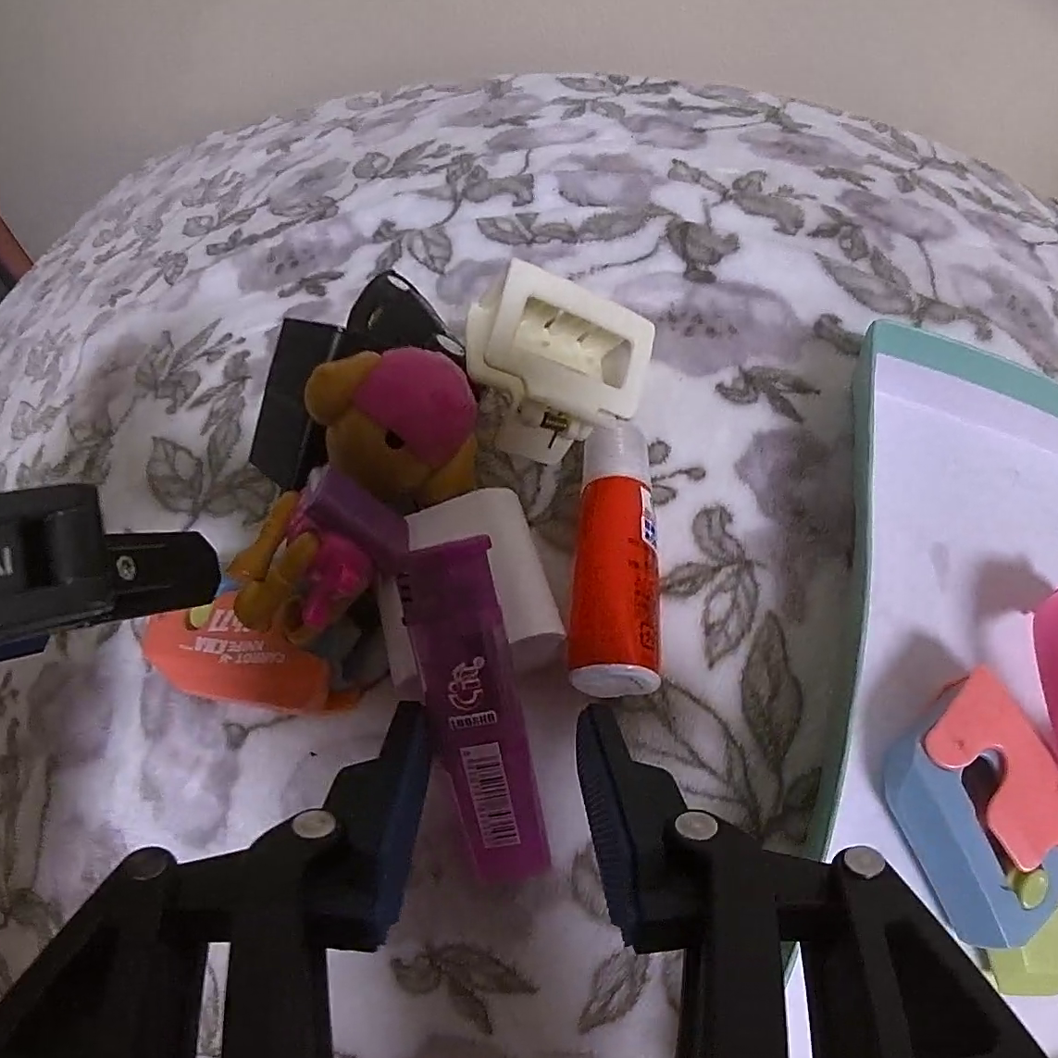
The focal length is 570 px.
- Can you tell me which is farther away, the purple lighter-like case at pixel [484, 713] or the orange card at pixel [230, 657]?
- the orange card
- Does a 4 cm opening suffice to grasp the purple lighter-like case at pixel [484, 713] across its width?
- yes
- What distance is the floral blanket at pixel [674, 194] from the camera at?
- 21.3 cm
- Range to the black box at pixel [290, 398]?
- 15.5 cm
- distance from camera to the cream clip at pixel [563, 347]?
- 15.6 cm
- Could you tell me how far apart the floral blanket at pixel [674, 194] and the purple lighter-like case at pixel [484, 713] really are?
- 24.0 cm
